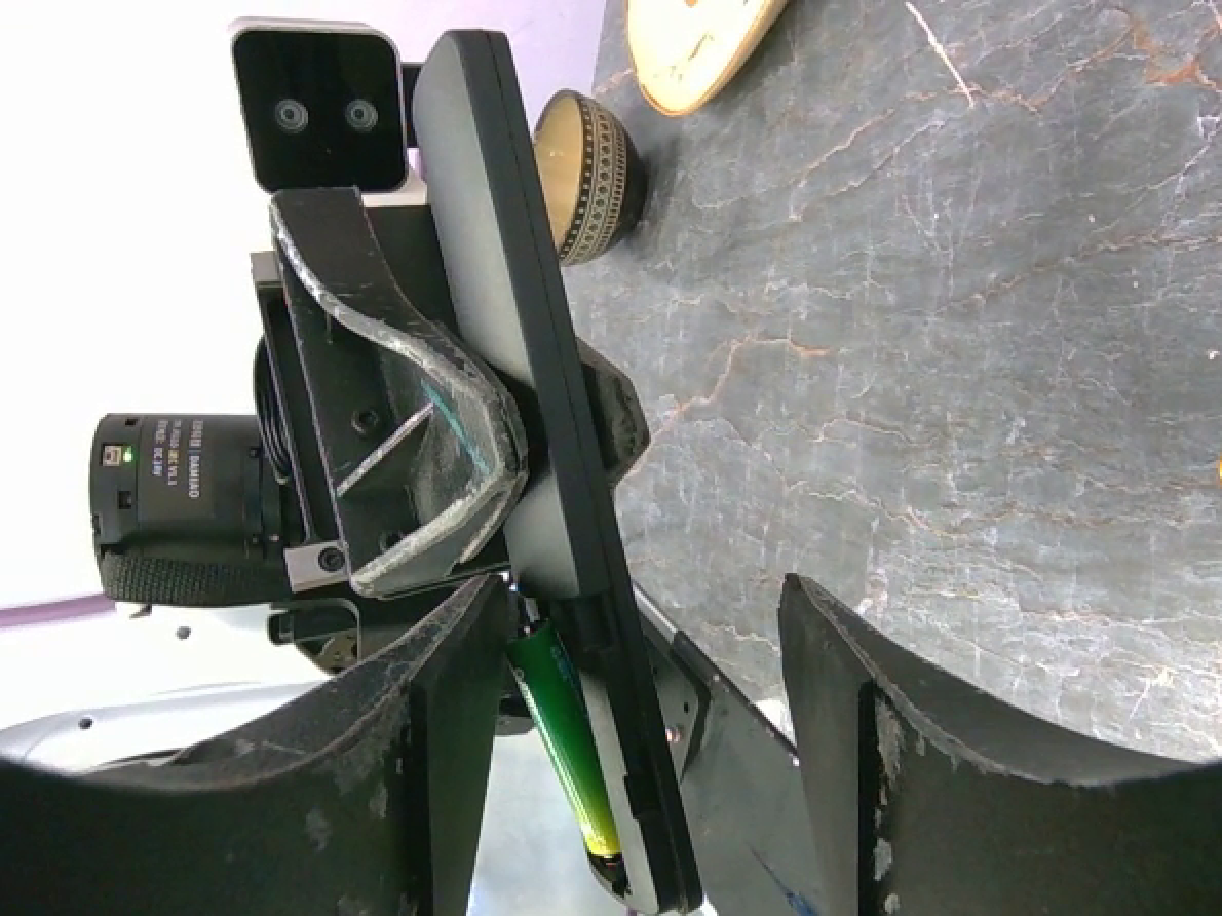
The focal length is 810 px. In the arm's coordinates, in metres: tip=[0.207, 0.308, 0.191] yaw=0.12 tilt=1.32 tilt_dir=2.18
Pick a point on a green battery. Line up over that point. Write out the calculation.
Green battery: pixel (541, 666)
Where the gripper would land: (641, 592)
Error right in the picture ≈ -0.005 m
Error up in the picture ≈ -0.013 m
Picture right, in the arm's axes = (cos(yaw), sin(yaw)) = (cos(0.12), sin(0.12)) = (0.993, 0.120)
Picture up, in the arm's axes = (-sin(yaw), cos(yaw)) = (-0.120, 0.993)
Move = error right · picture right + error up · picture up = -0.005 · (0.993, 0.120) + (-0.013) · (-0.120, 0.993) = (-0.003, -0.014) m
Goal = tip + move = (0.207, 0.308) + (-0.003, -0.014) = (0.204, 0.294) m
Length of the move = √((-0.003)² + (-0.014)²) = 0.014 m
Lined up before the move (within 0.02 m)? 0.014 < 0.02, so yes
